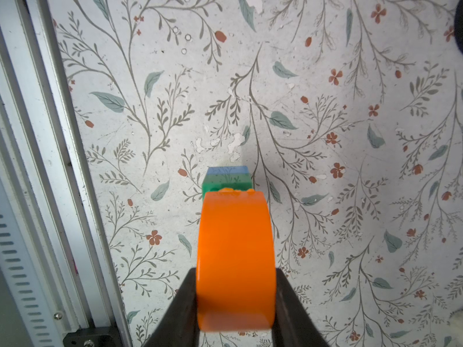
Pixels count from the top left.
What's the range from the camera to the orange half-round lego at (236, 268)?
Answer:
77 mm
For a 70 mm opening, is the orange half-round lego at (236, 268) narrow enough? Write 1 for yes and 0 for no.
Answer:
1
